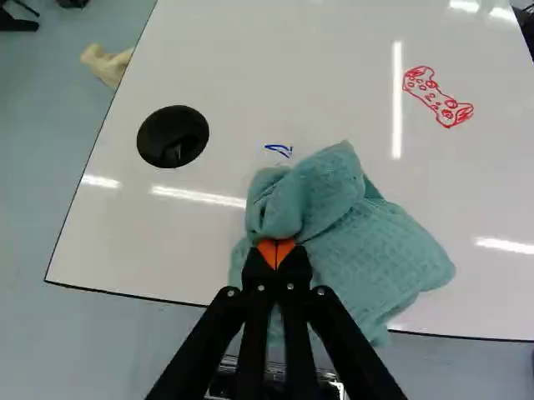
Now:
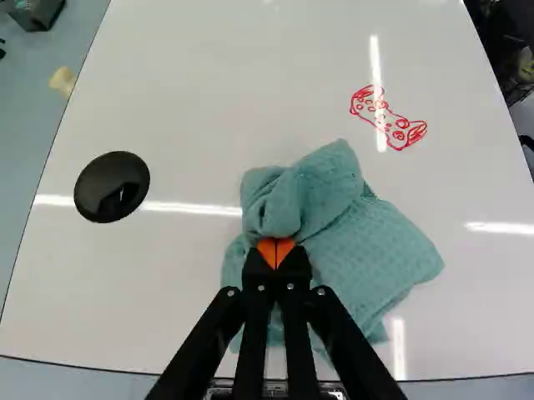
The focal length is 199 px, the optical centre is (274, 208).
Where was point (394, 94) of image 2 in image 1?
[443, 78]
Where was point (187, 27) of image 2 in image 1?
out of view
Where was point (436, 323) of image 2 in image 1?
[476, 287]
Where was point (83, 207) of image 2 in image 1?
[145, 151]
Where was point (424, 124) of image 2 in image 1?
[471, 107]
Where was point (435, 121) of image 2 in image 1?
[483, 105]
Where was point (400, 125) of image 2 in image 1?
[449, 105]
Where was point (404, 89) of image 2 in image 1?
[453, 73]
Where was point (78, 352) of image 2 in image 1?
[135, 281]
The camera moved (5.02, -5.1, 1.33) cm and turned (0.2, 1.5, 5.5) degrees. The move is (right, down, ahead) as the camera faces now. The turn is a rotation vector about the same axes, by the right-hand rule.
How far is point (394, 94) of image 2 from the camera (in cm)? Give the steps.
Same point in image 1: (443, 78)
Lens distortion: too large to triangulate
Depth by eye ~ 25.9 cm
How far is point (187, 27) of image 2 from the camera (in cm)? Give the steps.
Same point in image 1: out of view, so can't triangulate
Depth by eye ~ 29.5 cm
